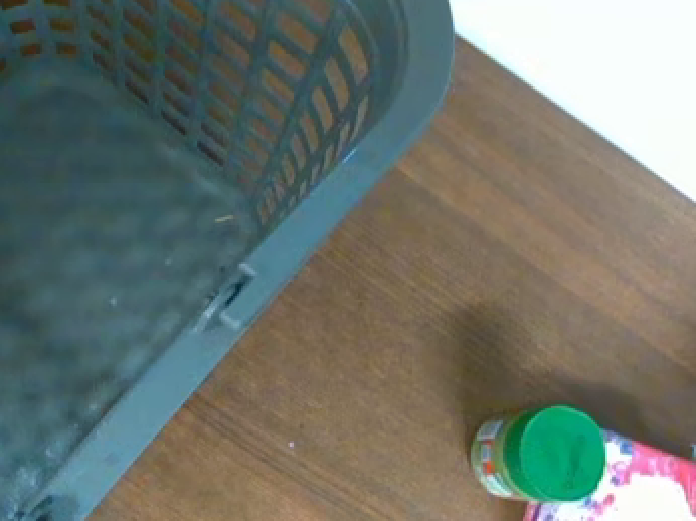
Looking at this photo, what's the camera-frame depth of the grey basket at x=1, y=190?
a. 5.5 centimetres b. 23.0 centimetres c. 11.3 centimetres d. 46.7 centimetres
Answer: d
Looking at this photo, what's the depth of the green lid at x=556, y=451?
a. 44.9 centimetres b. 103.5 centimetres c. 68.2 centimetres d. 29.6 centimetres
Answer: a
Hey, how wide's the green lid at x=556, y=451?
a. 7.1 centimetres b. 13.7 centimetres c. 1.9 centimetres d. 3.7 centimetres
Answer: a
